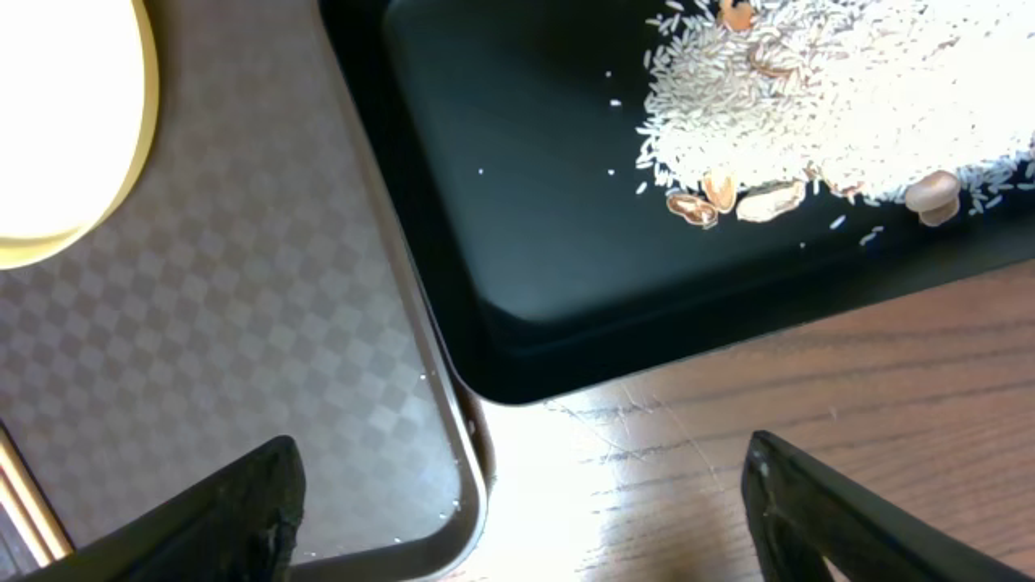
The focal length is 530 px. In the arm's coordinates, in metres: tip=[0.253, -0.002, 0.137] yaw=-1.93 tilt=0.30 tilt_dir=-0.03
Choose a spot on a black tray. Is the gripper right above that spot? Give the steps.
Black tray: pixel (584, 290)
Where the gripper would land: (546, 318)
Offset right in the picture ≈ 0.017 m
Offset up in the picture ≈ 0.014 m
Picture right, in the arm's axes = (cos(yaw), sin(yaw)) = (cos(-1.93), sin(-1.93)) = (-0.352, -0.936)
Picture up, in the arm's axes = (-sin(yaw), cos(yaw)) = (0.936, -0.352)
Move = offset right × picture right + offset up × picture up = 0.017 × (-0.352, -0.936) + 0.014 × (0.936, -0.352) = (0.007, -0.021) m
New position = tip + move = (0.253, -0.002) + (0.007, -0.021) = (0.260, -0.023) m
Distance to move = √(0.007² + (-0.021)²) = 0.022 m
Lined up (within 0.02 m)? 0.022 ≥ 0.02, so no
